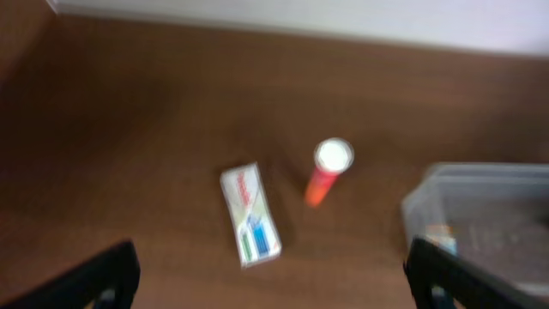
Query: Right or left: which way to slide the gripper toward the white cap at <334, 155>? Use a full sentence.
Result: To bring the tool in line with the white cap at <334, 155>, nudge it right.
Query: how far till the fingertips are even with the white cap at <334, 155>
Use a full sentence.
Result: Along the tool axis, the white cap at <334, 155> sits beyond the tool tip by 18.6 centimeters.
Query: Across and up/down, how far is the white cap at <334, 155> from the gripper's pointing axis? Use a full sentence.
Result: The gripper should go 6.1 centimeters to the right and 5.4 centimeters down.
